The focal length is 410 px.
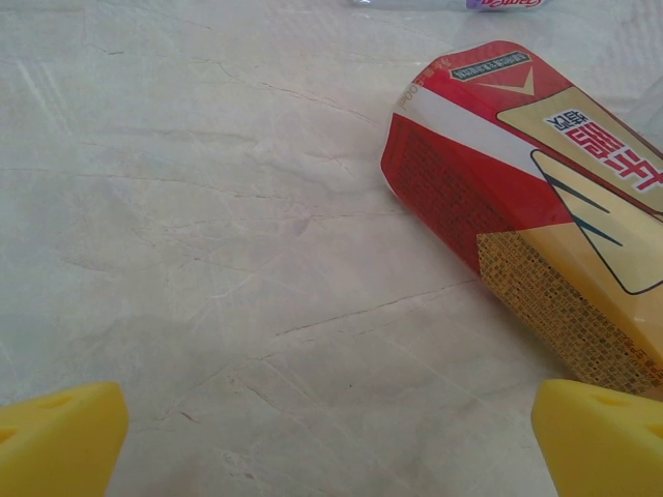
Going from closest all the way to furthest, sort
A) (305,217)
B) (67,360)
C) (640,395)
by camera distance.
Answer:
(640,395) < (67,360) < (305,217)

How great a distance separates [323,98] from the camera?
0.779 ft

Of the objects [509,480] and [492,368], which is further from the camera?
[492,368]

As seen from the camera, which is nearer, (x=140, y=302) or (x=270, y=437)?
(x=270, y=437)

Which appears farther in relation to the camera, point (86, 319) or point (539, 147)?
point (86, 319)

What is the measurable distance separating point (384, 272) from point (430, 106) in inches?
2.65

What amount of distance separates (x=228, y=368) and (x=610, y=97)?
285mm

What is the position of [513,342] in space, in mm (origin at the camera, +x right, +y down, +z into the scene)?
(72, 36, 156)

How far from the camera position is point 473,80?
0.468 feet

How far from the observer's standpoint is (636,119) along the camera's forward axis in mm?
248

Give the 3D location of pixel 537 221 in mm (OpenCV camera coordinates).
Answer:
(65, -9, 123)

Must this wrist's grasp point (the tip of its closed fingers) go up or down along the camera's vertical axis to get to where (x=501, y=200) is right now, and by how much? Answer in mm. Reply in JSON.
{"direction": "up", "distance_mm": 51}

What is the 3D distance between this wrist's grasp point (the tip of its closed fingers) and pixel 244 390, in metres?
0.056

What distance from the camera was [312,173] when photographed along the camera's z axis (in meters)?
0.201

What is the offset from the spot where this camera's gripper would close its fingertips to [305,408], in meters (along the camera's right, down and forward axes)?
(-0.008, 0.018, 0.044)

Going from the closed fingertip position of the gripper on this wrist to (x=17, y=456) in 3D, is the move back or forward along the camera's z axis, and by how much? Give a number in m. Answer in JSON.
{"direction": "back", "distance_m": 0.031}

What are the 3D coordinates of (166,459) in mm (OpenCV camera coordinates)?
(-49, 65, 125)

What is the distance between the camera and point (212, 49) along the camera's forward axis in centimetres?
26.1

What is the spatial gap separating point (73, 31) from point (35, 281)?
19.3 centimetres

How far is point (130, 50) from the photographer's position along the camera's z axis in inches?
9.97

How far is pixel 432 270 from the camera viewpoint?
0.566ft

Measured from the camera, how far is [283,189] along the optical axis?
19.4 cm

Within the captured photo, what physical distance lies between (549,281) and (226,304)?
0.370 feet

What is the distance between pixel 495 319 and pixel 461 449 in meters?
0.053

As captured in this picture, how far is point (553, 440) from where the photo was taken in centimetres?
8.7

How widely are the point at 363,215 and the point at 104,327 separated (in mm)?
115

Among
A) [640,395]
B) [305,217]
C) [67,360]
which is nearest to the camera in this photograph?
[640,395]
